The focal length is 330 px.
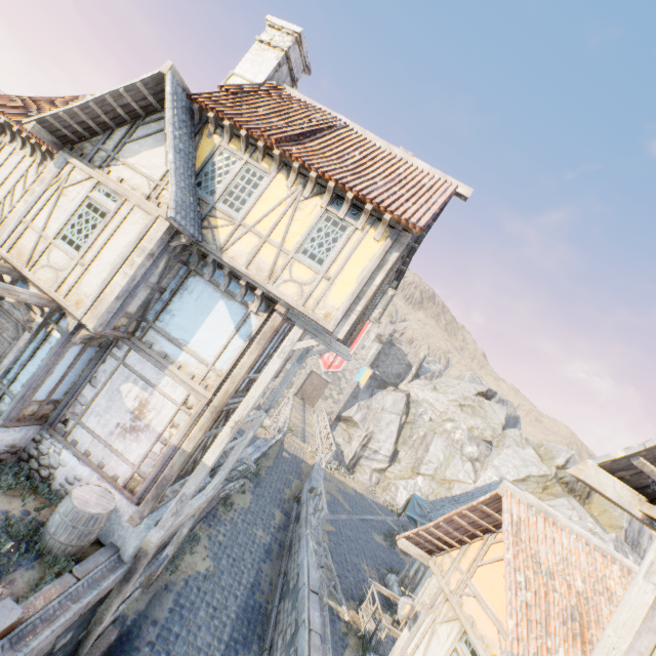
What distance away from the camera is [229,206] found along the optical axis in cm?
816

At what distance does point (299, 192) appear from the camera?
802cm

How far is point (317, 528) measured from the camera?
47.2ft

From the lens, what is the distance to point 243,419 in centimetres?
783

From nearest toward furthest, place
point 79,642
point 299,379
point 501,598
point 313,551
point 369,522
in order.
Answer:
point 501,598 < point 79,642 < point 313,551 < point 369,522 < point 299,379

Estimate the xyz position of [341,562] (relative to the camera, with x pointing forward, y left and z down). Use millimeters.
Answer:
(13164, -555, 9400)

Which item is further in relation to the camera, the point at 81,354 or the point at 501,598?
the point at 81,354

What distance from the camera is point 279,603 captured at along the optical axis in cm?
1173

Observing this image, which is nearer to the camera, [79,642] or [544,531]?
[544,531]

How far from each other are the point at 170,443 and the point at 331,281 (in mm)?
5531

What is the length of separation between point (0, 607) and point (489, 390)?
5143 centimetres

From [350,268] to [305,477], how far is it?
17190mm

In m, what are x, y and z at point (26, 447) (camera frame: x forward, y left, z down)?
(8.05, 7.41, 2.93)

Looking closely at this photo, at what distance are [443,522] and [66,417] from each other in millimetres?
9829

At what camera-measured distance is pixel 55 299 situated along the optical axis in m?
7.59

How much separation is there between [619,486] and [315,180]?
301 inches

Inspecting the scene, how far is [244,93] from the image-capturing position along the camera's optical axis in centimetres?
942

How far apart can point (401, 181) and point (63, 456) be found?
11.2 metres

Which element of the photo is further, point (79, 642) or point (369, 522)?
point (369, 522)

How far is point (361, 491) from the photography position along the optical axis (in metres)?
23.1

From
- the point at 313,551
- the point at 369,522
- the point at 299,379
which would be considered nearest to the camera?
the point at 313,551

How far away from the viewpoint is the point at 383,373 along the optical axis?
46188 mm

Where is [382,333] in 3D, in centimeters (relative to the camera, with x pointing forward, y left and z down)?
(4291, -717, 74)
